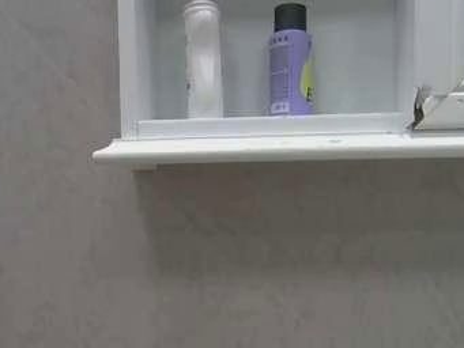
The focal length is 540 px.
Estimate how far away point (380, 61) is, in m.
0.587
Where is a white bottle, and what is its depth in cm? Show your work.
Position in the image: (200, 11)
Opposite edges: (186, 47), (219, 46)
Size in pixels = sqrt((219 - 186)^2 + (47 - 46)^2) = 33 px
Real size: about 3.4 cm
Distance = focal length * real size / size in pixels = 540 * 3.4 / 33 = 55.6 cm
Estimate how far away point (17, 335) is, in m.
0.678
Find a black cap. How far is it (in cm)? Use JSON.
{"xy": [291, 15], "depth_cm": 54.9}
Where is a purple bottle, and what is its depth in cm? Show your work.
Position in the image: (291, 76)
Opposite edges: (270, 59), (312, 59)
Size in pixels = 312 - 270 = 42 px
Real size: about 4.4 cm
Distance = focal length * real size / size in pixels = 540 * 4.4 / 42 = 56.6 cm
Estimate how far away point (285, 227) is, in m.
0.618
